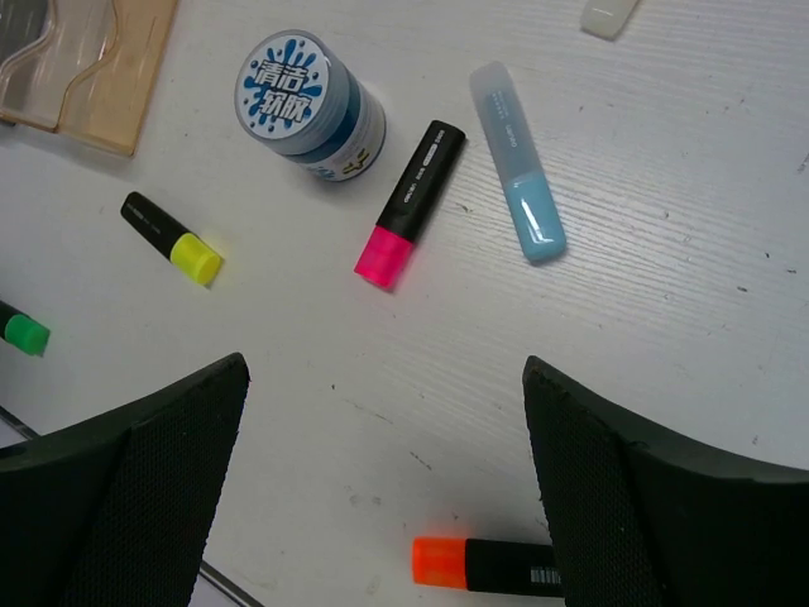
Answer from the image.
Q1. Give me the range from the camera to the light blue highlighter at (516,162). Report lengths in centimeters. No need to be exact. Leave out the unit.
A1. 27

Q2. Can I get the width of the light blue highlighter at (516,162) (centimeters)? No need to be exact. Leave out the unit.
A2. 2

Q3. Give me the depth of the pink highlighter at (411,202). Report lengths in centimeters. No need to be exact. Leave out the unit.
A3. 29

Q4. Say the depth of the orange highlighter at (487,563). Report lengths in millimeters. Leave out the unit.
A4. 265

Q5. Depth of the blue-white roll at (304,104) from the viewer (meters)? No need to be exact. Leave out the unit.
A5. 0.26

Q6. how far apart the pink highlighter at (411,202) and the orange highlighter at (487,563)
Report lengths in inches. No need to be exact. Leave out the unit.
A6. 8

